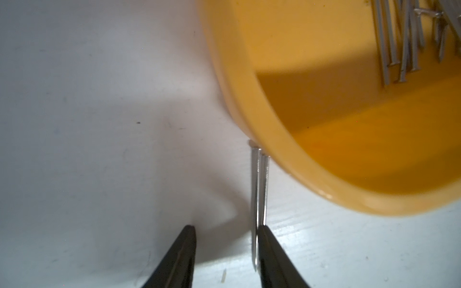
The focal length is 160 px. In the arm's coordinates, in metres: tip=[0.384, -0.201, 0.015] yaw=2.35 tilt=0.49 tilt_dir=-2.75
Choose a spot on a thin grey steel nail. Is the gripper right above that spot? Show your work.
Thin grey steel nail: at (378, 16)
Going straight down, the gripper lands at: (226, 227)
Gap right in the image ≈ 0.103 m
Gap up in the image ≈ 0.129 m
Image right, in the arm's axes = (cos(yaw), sin(yaw)) = (cos(2.35), sin(2.35)) = (-0.703, 0.711)
Image up, in the arm's axes = (-sin(yaw), cos(yaw)) = (-0.711, -0.703)
Move = gap right * image right + gap up * image up = 0.103 * (-0.703, 0.711) + 0.129 * (-0.711, -0.703) = (-0.164, -0.017) m
Target = tip + move = (0.384, -0.201) + (-0.164, -0.017) = (0.220, -0.218) m
Length of the move = sqrt((-0.164)^2 + (-0.017)^2) = 0.165 m
Lined up (within 0.02 m)? 0.165 >= 0.02, so no
